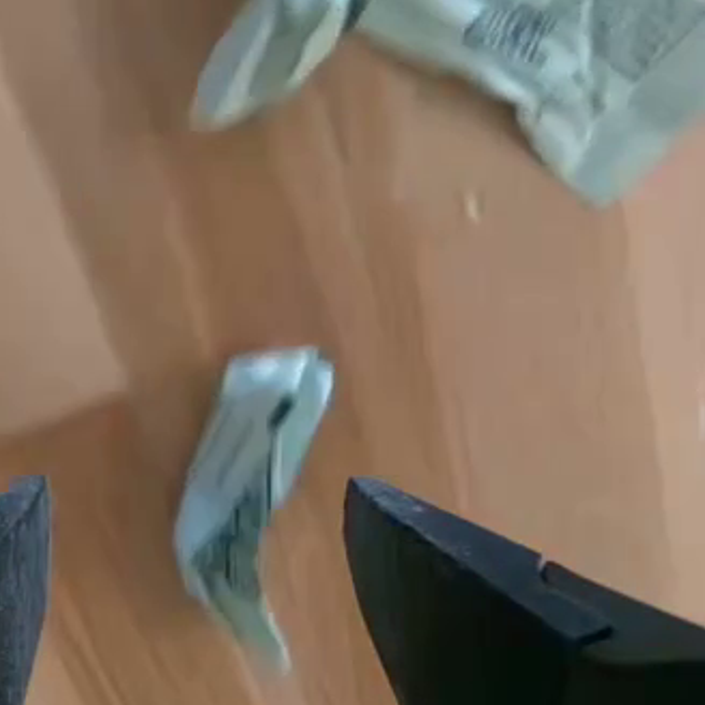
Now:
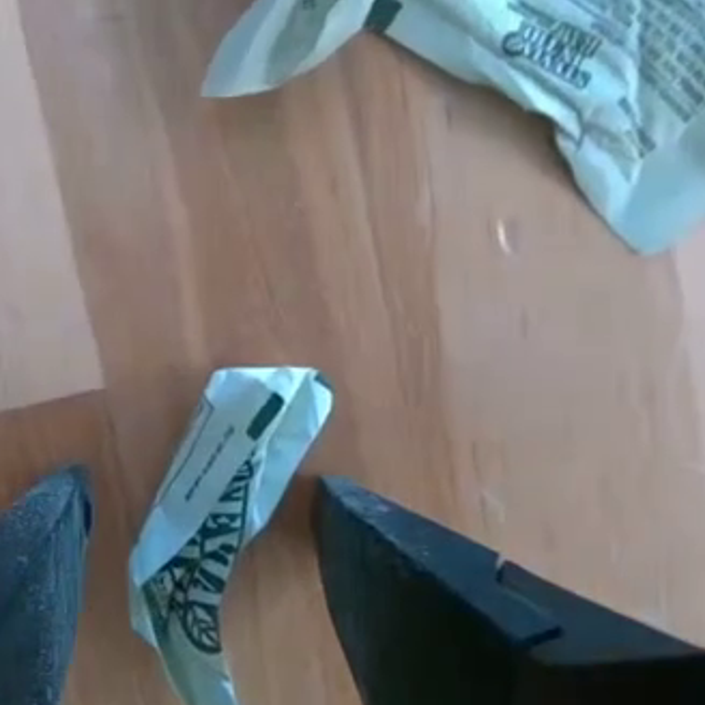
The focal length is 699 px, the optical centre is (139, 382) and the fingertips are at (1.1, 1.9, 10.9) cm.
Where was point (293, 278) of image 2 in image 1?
[287, 268]
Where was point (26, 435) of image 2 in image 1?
[64, 441]
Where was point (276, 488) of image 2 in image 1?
[294, 460]
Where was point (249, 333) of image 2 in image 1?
[251, 324]
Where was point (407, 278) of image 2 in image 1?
[388, 253]
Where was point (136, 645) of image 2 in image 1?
[188, 595]
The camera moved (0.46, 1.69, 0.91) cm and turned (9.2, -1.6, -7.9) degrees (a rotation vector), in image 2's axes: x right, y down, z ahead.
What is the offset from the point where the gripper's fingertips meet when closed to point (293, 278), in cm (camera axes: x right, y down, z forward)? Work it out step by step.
Same point in image 1: (287, 268)
Lens distortion: small
Without the rotation = (287, 268) rotated by (-9.2, 1.6, 7.9) degrees = (312, 403)
Shift in y = 403 - 278 = 125 px
Pixels from centre = 403 - 382 = 21 px
Depth = (focal length * move down - pixels from centre * move ahead) / shift = (699 * 1.69 - 21 * 0.91) / 125 = (1181.31 - 19.11) / 125 = 1162.2 / 125 = 9.3 cm
Right of the camera = (x - centre x) * depth / focal length = (293 - 139) * 9.3 / 699 = 2.0 cm
Down from the camera = (y - centre y) * depth / focal length = (278 - 382) * 9.3 / 699 = -1.4 cm
From the fingertips = (right, down, depth) - fingertips = (2.0, -1.4, 9.3) - (1.1, 1.9, 10.9) = (0.9, -3.3, -1.6) cm
Would the fingertips close on that exact spot? no
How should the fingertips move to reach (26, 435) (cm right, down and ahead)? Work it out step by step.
Same point in image 1: (64, 441)
Lens distortion: small
Without the rotation = (64, 441) rotated by (-9.2, 1.6, 7.9) degrees = (67, 546)
Shift in y = 546 - 435 = 111 px
Pixels from centre = 546 - 382 = 164 px
Depth = (focal length * move down - pixels from centre * move ahead) / shift = (699 * 1.69 - 164 * 0.91) / 111 = (1181.31 - 149.24) / 111 = 1032.07 / 111 = 9.3 cm
Right of the camera = (x - centre x) * depth / focal length = (26 - 139) * 9.3 / 699 = -1.5 cm
Down from the camera = (y - centre y) * depth / focal length = (435 - 382) * 9.3 / 699 = 0.7 cm
From the fingertips = (right, down, depth) - fingertips = (-1.5, 0.7, 9.3) - (1.1, 1.9, 10.9) = (-2.6, -1.2, -1.6) cm
Would the fingertips close on that exact spot? maybe
